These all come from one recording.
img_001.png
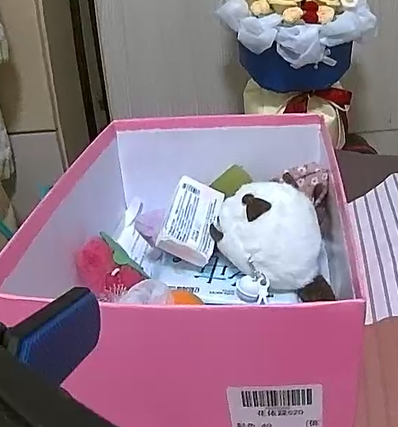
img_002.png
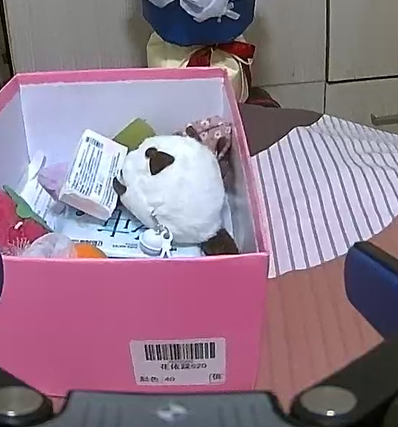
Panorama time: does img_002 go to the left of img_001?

no

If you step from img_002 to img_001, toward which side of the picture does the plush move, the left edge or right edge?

right edge

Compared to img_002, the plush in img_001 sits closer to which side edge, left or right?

right

